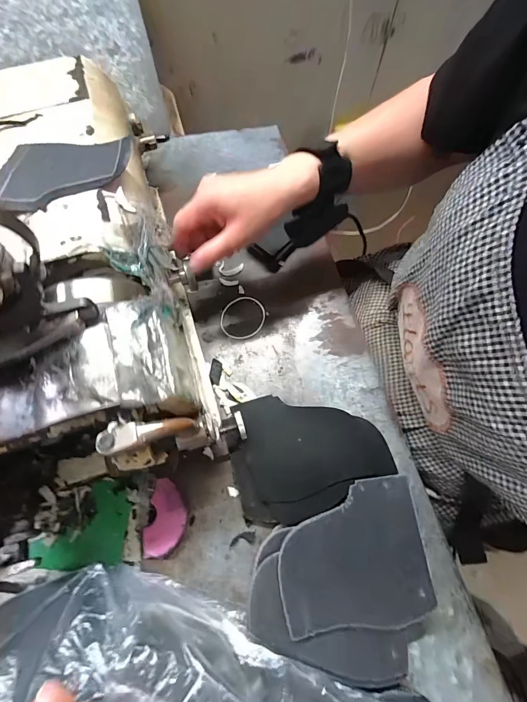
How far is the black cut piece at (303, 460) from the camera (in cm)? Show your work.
Endpoints: (230, 462), (395, 463)
Real size ≈ 15.2 cm
Size in pixels = √((395 − 230)² + (463 − 462)²) = 165 px
Focal length ≈ 330 px
Distance = focal length × real size / size in pixels = 330 × 15.2 / 165 = 30.4 cm
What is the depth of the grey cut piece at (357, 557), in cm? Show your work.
Endpoints: (360, 480), (395, 630)
Real size ≈ 11.9 cm
Size in pixels = √((395 − 360)² + (630 − 480)²) = 154 px
Distance = focal length × real size / size in pixels = 330 × 11.9 / 154 = 25.5 cm
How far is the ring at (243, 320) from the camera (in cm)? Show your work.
Endpoints: (219, 318), (266, 318)
Real size ≈ 5.5 cm
Size in pixels = 266 − 219 = 47 px
Distance = focal length × real size / size in pixels = 330 × 5.5 / 47 = 38.6 cm
